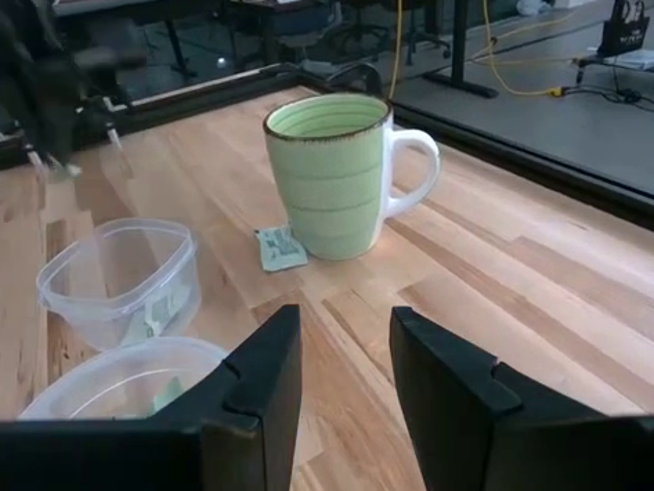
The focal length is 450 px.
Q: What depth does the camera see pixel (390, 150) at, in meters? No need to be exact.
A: 0.30
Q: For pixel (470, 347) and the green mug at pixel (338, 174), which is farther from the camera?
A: green mug at pixel (338, 174)
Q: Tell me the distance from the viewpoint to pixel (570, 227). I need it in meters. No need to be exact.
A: 0.34
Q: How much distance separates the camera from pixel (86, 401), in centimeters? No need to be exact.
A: 20
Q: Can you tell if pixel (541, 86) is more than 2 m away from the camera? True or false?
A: true
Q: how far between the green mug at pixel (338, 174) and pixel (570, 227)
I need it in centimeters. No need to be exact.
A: 19
